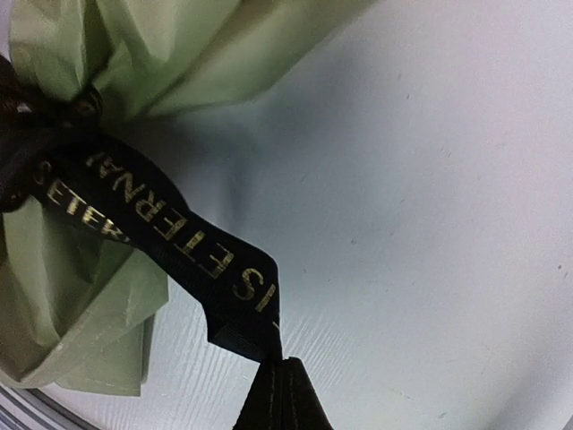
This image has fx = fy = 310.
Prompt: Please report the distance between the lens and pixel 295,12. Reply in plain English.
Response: From where the picture was taken, pixel 295,12 is about 15.0 centimetres away.

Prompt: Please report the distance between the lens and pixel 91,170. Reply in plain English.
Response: From where the picture was taken, pixel 91,170 is about 9.3 centimetres away.

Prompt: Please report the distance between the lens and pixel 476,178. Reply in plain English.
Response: From where the picture was taken, pixel 476,178 is about 16.4 centimetres away.

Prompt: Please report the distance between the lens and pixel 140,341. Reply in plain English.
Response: From where the picture was taken, pixel 140,341 is about 16.2 centimetres away.

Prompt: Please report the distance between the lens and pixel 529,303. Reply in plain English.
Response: From where the picture was taken, pixel 529,303 is about 17.2 centimetres away.

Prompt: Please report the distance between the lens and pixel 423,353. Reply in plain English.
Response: From where the picture was taken, pixel 423,353 is about 17.3 centimetres away.

